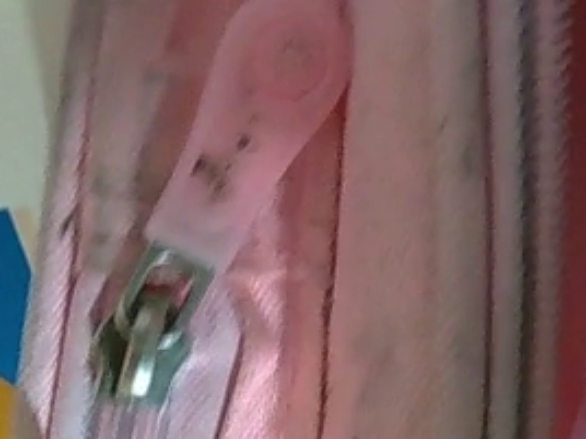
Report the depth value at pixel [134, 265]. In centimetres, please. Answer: I'd estimate 9.5 cm.
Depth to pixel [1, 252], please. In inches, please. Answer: Roughly 29.0 in.
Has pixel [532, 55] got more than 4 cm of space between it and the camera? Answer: Yes.
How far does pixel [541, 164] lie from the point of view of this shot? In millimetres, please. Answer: Looks like 80 mm.
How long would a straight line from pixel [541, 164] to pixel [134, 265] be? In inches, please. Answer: ~1.7 in
